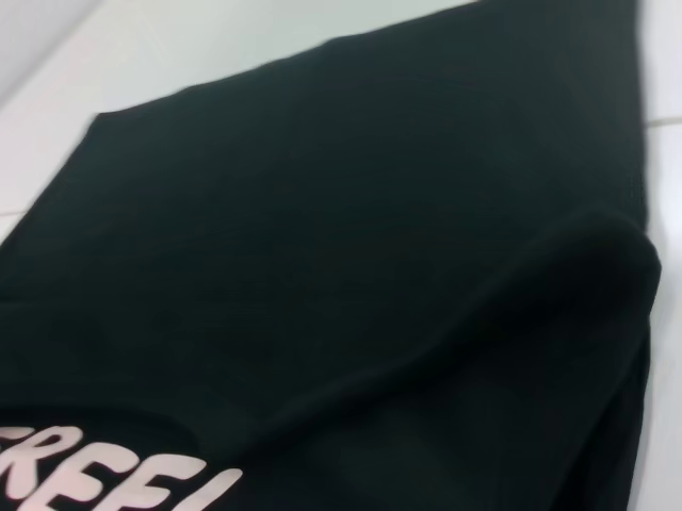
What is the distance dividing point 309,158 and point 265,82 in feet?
0.467

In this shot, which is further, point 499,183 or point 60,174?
point 60,174

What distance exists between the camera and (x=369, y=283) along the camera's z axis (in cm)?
34.0

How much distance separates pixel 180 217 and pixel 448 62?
0.721 feet

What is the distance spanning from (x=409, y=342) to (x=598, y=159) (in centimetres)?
13.7

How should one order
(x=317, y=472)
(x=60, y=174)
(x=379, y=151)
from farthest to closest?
(x=60, y=174) > (x=379, y=151) > (x=317, y=472)

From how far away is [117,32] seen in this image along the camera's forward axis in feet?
2.816

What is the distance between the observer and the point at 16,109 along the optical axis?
2.709 ft

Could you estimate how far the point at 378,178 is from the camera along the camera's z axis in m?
0.398

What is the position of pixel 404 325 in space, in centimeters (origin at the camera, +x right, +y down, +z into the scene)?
(2.7, 3.3, 31.1)

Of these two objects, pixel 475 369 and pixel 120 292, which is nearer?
pixel 475 369

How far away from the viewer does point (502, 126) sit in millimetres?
382

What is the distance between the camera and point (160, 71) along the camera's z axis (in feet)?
2.280

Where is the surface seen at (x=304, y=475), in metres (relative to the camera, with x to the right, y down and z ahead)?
(-0.018, 0.091, 0.272)

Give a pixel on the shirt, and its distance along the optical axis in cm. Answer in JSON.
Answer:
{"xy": [352, 213], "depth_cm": 38.6}

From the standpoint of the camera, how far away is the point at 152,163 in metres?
0.540

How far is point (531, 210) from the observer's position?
328 mm

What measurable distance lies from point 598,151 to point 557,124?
0.036m
